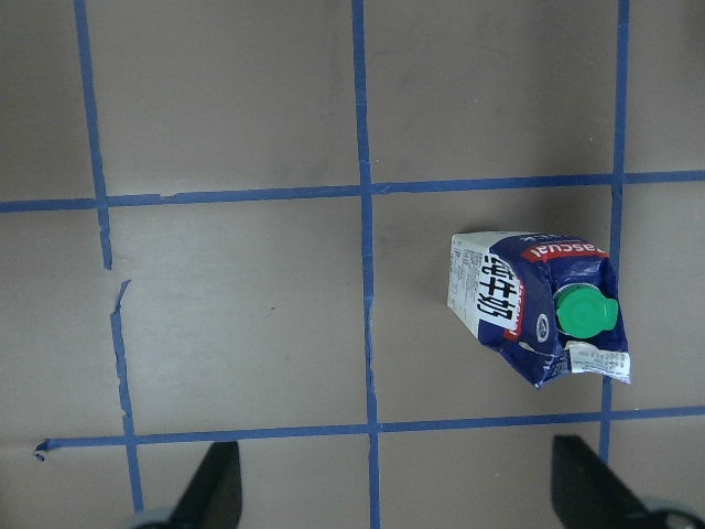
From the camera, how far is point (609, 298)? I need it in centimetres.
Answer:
Roughly 30.6 centimetres.
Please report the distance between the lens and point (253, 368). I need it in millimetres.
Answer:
Approximately 507 millimetres.
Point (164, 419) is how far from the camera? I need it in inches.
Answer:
Approximately 20.3 inches.
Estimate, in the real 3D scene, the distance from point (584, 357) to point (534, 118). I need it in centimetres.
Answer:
Just about 25.4 centimetres.
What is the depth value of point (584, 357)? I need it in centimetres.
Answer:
About 30.5 centimetres.
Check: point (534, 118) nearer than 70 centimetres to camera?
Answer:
Yes.
